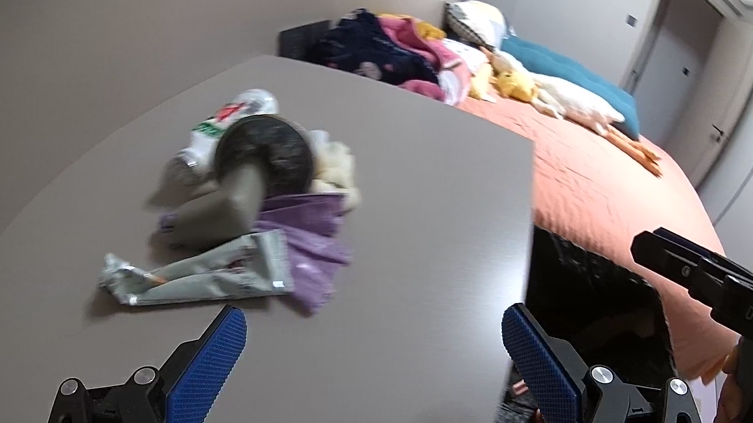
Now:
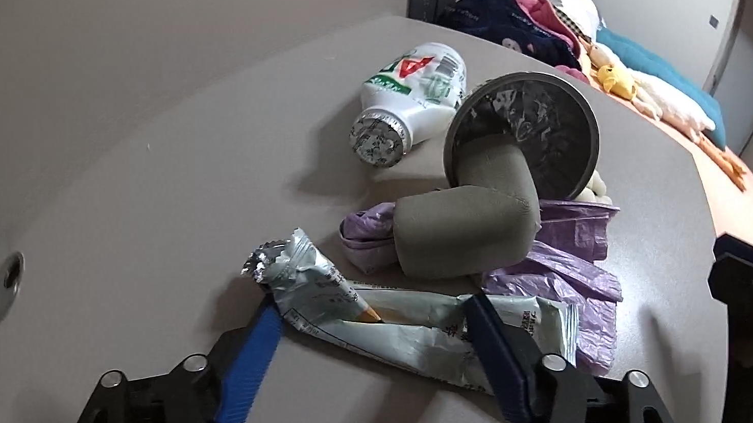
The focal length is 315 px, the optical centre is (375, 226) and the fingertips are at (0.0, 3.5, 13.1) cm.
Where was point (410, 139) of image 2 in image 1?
[204, 166]
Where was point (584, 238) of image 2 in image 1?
[311, 218]
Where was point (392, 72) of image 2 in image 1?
[214, 118]
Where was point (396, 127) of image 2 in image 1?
[190, 162]
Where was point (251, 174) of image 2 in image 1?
[130, 196]
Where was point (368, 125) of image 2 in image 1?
[176, 162]
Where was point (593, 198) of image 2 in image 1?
[330, 189]
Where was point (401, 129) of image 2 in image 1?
[193, 162]
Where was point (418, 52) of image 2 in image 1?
[238, 99]
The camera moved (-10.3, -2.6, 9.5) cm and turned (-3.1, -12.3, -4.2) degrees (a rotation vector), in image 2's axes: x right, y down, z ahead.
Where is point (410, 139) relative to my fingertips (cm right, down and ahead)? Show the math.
Match in image 1: (204, 166)
Lens distortion: too large to triangulate
Depth by eye ~ 14.9 cm
Right of the camera ~ 1.7 cm
Down from the camera ~ -4.3 cm
Offset = (right, down, depth) - fingertips = (1.7, -4.3, 14.9) - (0.0, 3.5, 13.1) = (1.7, -7.8, 1.8) cm
Is that point where the fingertips would close? no
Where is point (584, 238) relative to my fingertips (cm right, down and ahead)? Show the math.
Match in image 1: (311, 218)
Lens distortion: too large to triangulate
Depth by eye ~ 13.6 cm
Right of the camera ~ 10.7 cm
Down from the camera ~ 0.6 cm
Offset = (right, down, depth) - fingertips = (10.7, 0.6, 13.6) - (0.0, 3.5, 13.1) = (10.7, -2.9, 0.5) cm
Is that point where the fingertips would close? no
